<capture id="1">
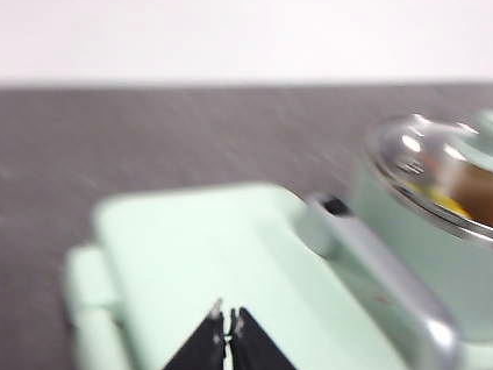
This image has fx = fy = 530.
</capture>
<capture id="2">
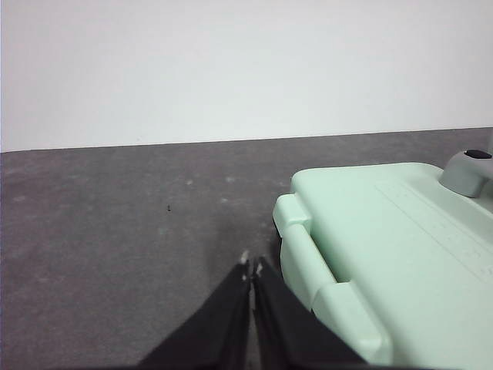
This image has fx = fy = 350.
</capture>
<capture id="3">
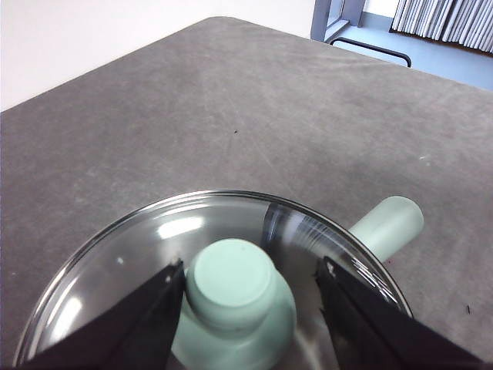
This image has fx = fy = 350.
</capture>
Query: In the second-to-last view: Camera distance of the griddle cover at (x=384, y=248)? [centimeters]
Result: 23.9
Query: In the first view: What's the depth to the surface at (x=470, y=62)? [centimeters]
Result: 103.3
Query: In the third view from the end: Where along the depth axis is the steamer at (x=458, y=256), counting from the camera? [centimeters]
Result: 33.7
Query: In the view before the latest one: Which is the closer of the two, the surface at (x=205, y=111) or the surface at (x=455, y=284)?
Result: surface at (x=455, y=284)
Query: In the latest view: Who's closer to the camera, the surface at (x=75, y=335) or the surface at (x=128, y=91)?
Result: surface at (x=75, y=335)
